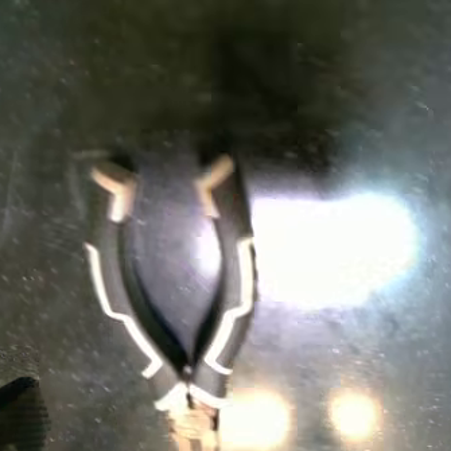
- So is the pliers left of the fingers, or right of them?
- left
- What is the distance between the camera and the pliers?
- 16.8 cm
